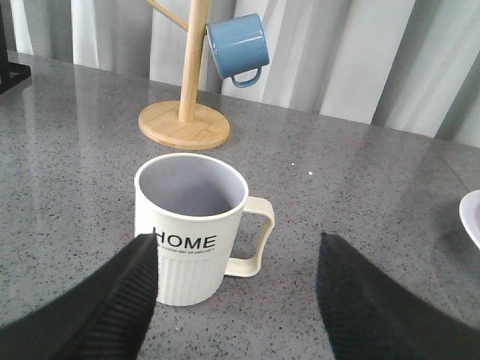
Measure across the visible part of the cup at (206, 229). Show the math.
Physical size ~ 10.7 cm
Opposite edges: (181, 153), (222, 277)
Size in pixels = sqrt((222 - 181)**2 + (277 - 153)**2) = 131 px
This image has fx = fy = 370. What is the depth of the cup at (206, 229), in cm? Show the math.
Distance = focal length * physical size / size in pixels = 370 * 10.7 / 131 = 30.2 cm
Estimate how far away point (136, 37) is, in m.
0.658
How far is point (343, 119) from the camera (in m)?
0.668
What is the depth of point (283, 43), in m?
0.606
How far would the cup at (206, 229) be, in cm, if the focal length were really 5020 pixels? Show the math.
Distance = focal length * physical size / size in pixels = 5020 * 10.7 / 131 = 410.0 cm
